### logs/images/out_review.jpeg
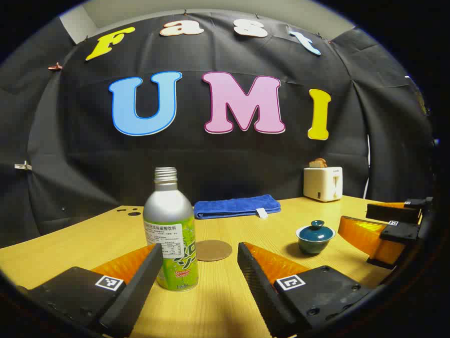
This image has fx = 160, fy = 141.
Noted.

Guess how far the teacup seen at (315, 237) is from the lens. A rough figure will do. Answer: 23 centimeters
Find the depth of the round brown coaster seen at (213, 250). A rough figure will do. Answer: 30 centimeters
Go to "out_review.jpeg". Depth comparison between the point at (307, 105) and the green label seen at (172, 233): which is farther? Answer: the point at (307, 105)
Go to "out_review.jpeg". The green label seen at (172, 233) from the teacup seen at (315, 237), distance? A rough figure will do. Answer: 24 centimeters
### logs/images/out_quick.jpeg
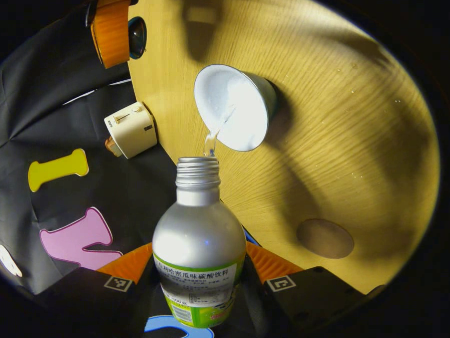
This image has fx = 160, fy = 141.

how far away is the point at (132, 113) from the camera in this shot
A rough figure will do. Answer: 47 centimeters
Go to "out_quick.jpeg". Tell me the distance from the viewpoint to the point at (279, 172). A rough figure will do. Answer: 18 centimeters
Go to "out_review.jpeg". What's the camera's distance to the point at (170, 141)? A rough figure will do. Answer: 60 centimeters
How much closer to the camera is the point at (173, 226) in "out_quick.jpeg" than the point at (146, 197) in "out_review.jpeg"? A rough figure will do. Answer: 54 centimeters
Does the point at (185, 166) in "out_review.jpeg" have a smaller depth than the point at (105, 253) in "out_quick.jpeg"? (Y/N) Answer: N
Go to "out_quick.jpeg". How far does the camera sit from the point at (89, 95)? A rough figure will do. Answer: 43 centimeters
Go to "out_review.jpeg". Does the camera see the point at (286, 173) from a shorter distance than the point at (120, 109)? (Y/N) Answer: N
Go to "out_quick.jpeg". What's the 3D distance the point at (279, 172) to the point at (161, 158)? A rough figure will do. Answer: 53 centimeters
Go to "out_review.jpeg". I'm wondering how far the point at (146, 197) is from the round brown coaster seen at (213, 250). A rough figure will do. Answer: 46 centimeters
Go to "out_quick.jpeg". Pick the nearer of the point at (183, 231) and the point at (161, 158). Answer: the point at (183, 231)
